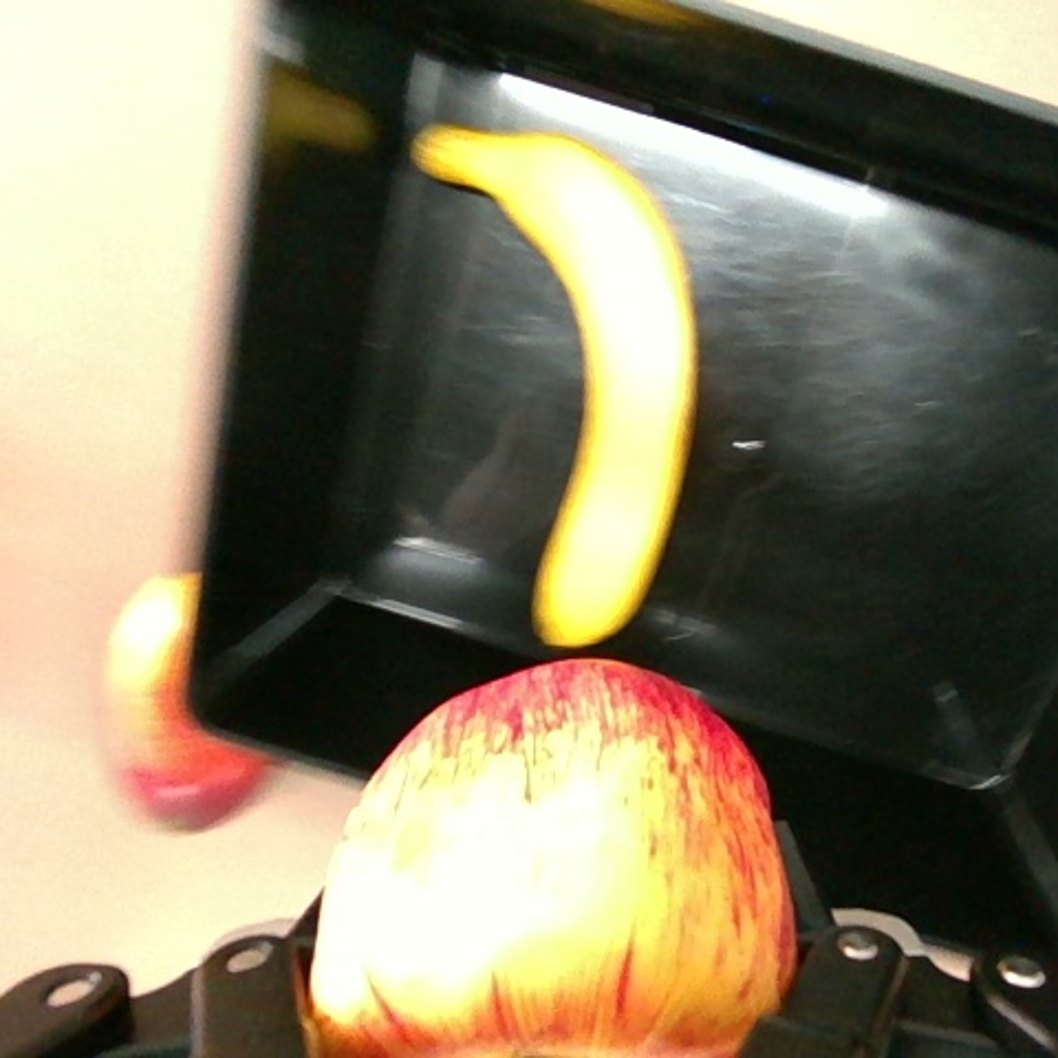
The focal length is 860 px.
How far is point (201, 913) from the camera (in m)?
0.43
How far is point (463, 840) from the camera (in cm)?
10.5
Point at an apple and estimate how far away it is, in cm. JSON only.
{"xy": [558, 880], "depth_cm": 10.0}
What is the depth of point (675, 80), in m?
0.28
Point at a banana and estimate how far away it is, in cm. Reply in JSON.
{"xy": [609, 241], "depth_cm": 28.1}
